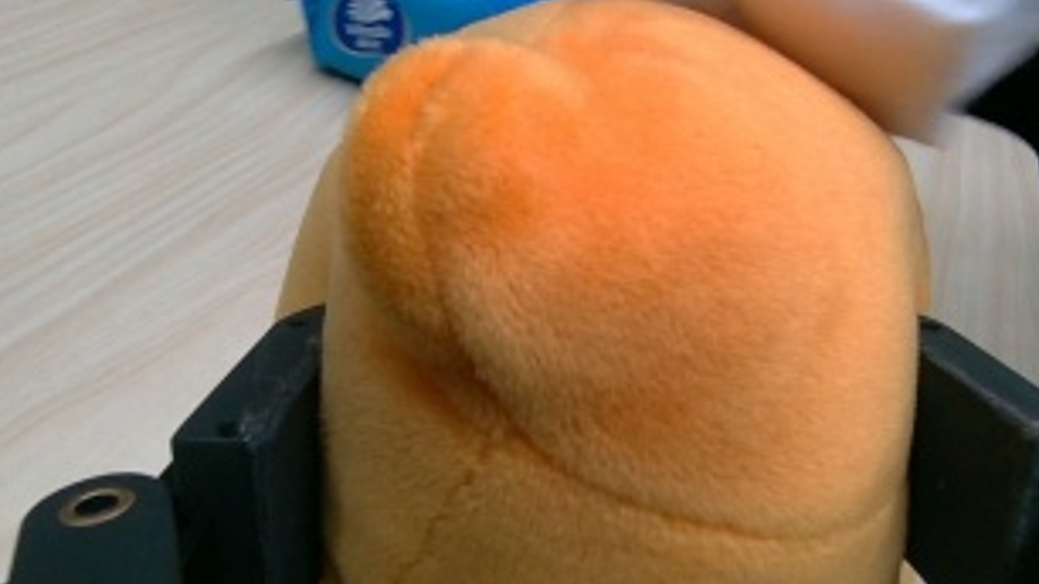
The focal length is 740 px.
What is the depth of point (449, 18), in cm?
28.2
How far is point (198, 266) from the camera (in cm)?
22.5
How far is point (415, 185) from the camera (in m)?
0.06
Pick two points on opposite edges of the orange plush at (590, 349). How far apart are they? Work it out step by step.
Actual size ≈ 6.0 cm
Endpoints: (323, 345), (914, 356)
Size in the image = √((914 - 323)² + (356 - 345)²) = 591 px
